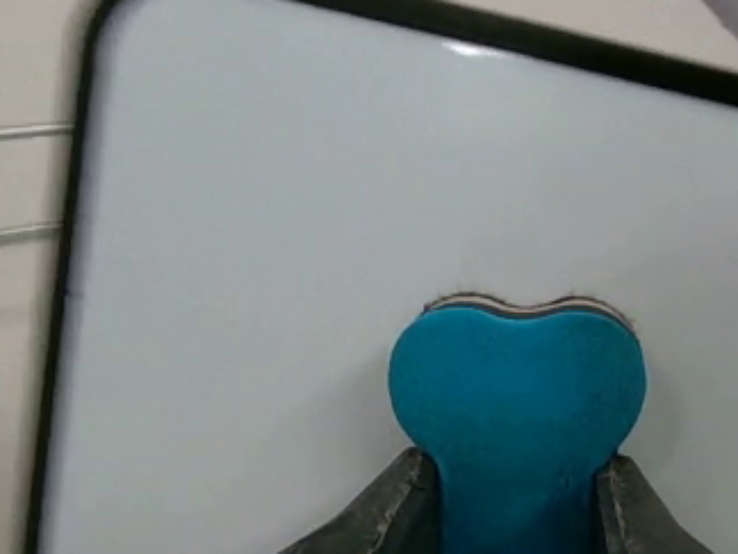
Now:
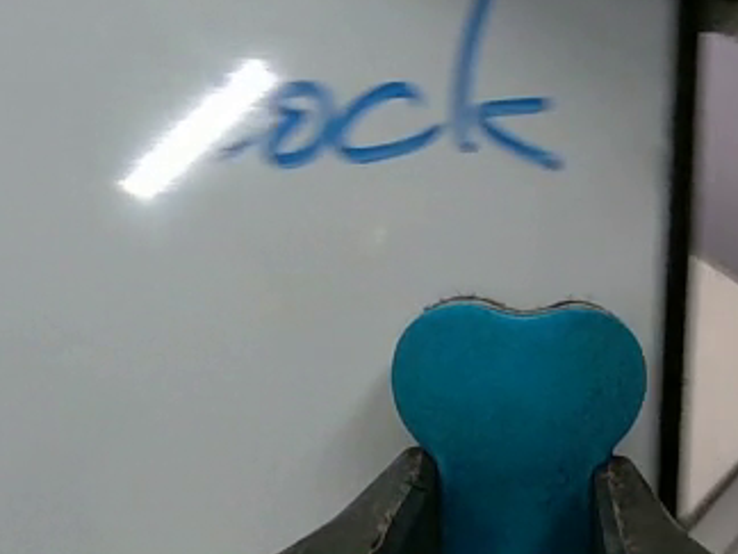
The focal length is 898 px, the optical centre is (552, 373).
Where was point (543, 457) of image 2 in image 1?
moved
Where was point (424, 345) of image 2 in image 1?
moved
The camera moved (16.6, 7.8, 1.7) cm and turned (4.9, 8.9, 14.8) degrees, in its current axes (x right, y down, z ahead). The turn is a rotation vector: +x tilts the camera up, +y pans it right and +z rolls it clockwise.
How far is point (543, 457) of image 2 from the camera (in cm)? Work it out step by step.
Same point in image 1: it moved, so can't triangulate
Estimated depth ≈ 13.4 cm
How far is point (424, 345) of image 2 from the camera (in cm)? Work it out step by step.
Same point in image 1: it moved, so can't triangulate
Estimated depth ≈ 13.2 cm
